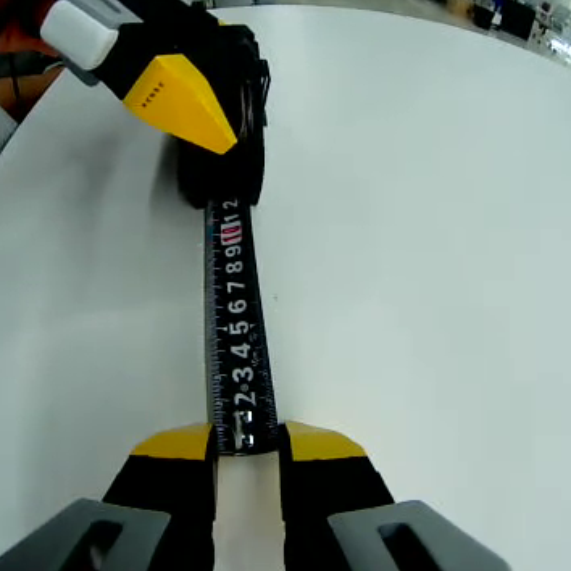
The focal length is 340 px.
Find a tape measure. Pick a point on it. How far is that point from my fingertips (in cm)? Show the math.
Where the fingertips would meet: at (249, 420), depth ≈ 12.5 cm
Tape measure: at (242, 400), depth ≈ 11.8 cm
Ahead = object depth − fingertip depth = 11.8 − 12.5 = -0.7 cm
Right of the fingertips ≈ -0.3 cm
Down from the fingertips ≈ -1.2 cm
Total distance = √(ahead² + right² + down²) = √((-0.7)² + (-0.3)² + (-1.2)²) = 1.4 cm
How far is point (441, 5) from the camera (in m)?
3.06
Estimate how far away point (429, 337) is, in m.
0.14
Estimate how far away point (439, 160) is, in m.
0.20
